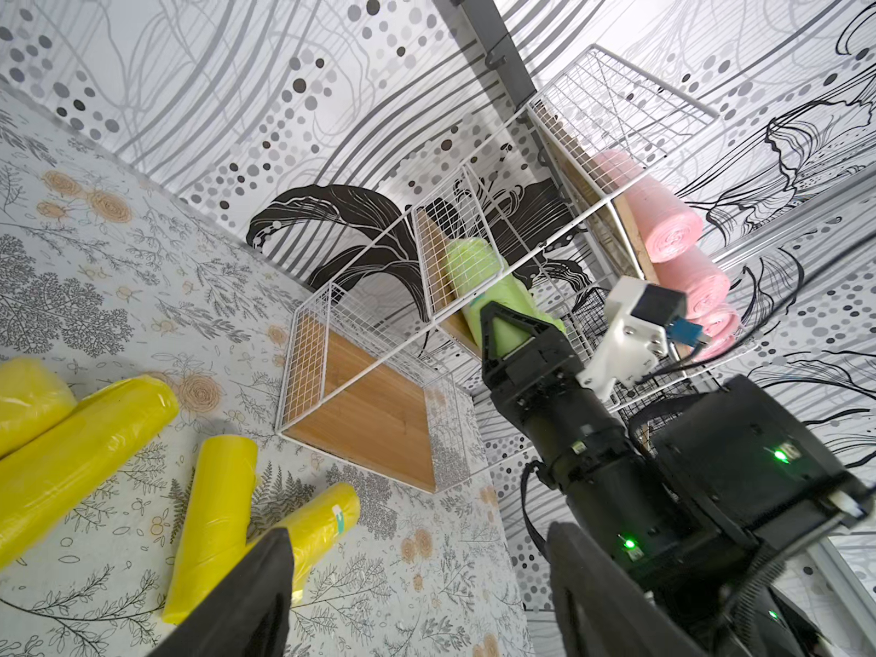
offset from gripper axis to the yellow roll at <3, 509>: left by 24.2 centimetres / down by 9.7 centimetres
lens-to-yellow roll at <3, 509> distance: 21.6 centimetres
